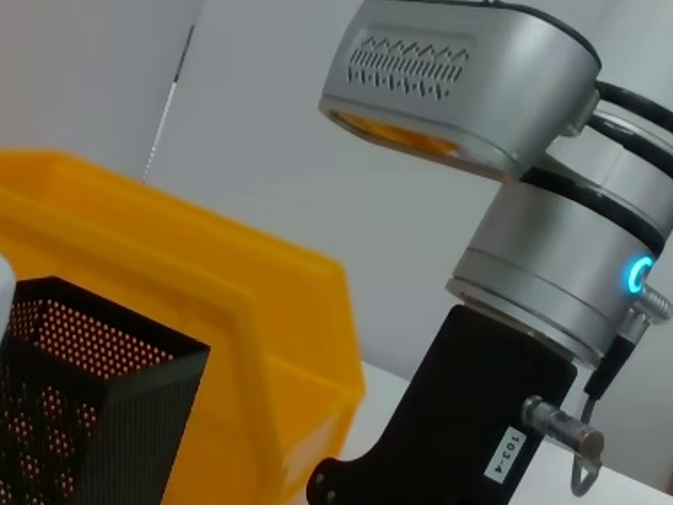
How far is the bin seen at [185, 289] from me, looking through this camera? [inches] -> roughly 17.3 in
Please report the distance between the lens and the point at [316, 31]. [inches] -> roughly 34.0 in
Is the point at [303, 48] located more distant from the camera compared to the pen holder seen at [78, 431]? -> yes
What's the spatial distance between the pen holder seen at [78, 431] and the point at [50, 401]? [inches] -> roughly 0.5 in
What's the z-distance of the point at [264, 31] from the camera? [inches] -> roughly 34.4 in
